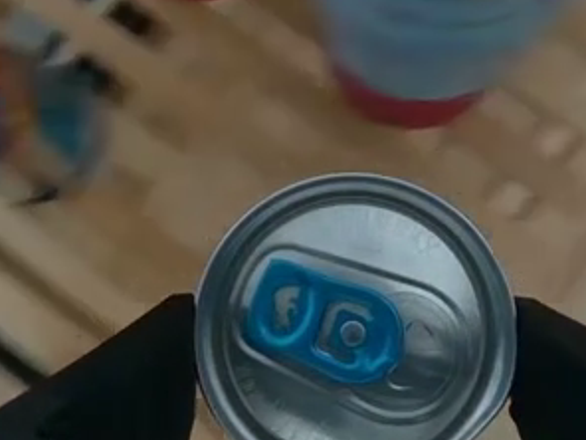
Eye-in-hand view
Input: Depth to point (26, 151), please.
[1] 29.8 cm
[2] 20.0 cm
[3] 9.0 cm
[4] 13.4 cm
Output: [2]
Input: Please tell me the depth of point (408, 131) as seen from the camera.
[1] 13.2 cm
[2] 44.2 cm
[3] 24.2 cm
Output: [3]
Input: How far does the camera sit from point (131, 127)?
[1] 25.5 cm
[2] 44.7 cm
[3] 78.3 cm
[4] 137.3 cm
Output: [1]
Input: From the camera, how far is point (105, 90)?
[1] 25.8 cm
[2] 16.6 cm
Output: [1]
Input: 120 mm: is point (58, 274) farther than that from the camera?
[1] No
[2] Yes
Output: [2]
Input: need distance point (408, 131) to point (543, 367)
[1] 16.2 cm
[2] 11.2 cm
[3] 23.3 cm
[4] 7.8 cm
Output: [1]
